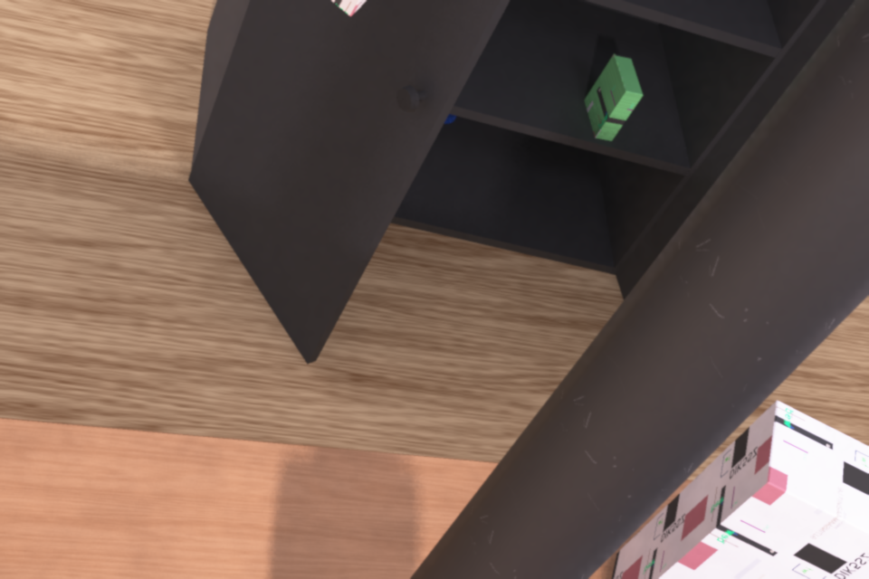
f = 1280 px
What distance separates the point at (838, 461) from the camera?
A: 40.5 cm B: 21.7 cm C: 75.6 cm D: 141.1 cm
C
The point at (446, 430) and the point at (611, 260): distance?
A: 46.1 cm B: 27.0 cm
A
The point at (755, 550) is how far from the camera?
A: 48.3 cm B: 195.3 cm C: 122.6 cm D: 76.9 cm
D
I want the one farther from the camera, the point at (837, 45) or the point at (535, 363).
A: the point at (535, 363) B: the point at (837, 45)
A
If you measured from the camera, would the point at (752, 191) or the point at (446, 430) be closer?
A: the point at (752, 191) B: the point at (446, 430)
A
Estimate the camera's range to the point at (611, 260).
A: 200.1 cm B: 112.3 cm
A
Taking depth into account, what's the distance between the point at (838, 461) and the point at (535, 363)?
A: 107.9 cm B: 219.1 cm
A
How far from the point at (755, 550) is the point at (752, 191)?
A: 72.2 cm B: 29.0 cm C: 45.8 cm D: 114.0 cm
C
